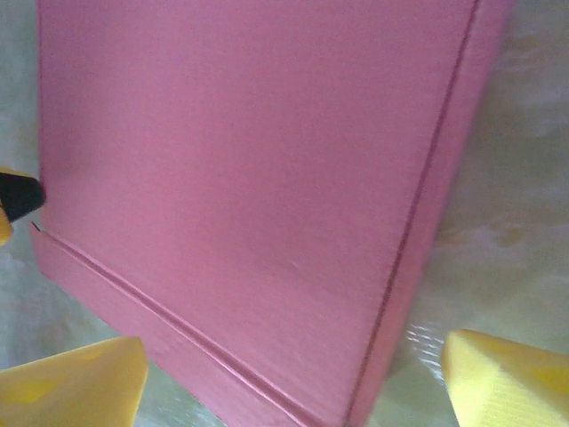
> distance camera point x=497, y=154
[a] 5.7 cm
[b] 10.0 cm
[c] 17.8 cm
b
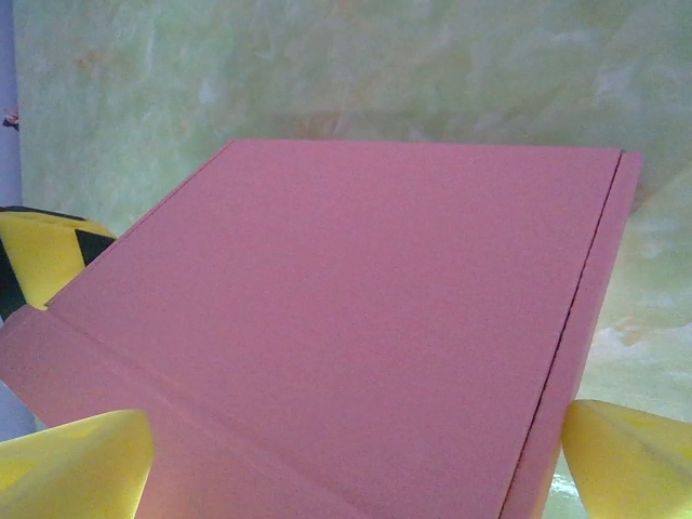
> distance camera point x=242, y=295
[a] 42.9 cm
[b] 24.4 cm
[c] 13.9 cm
[d] 75.3 cm
c
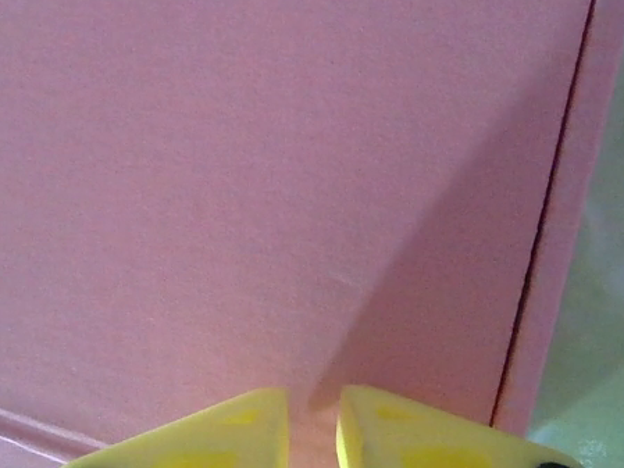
> distance camera point x=610, y=250
[a] 6.8 cm
[b] 10.6 cm
b
